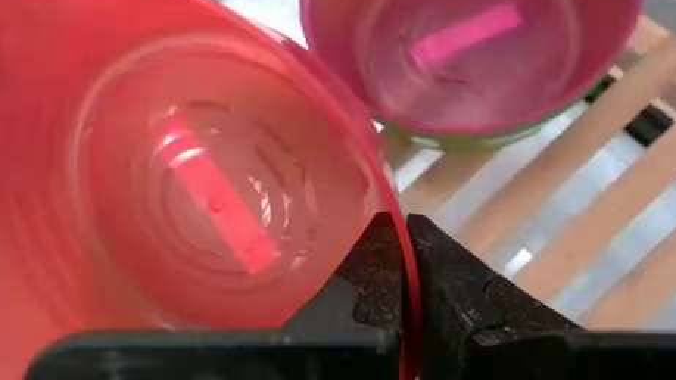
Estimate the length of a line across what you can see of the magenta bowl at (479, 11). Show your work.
Real size: about 11.8 cm
Opposite edges: (301, 16), (638, 16)
Apparent size = 638 - 301 = 337 px
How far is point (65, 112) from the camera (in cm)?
14.0
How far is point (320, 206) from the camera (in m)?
0.14
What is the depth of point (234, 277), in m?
0.15
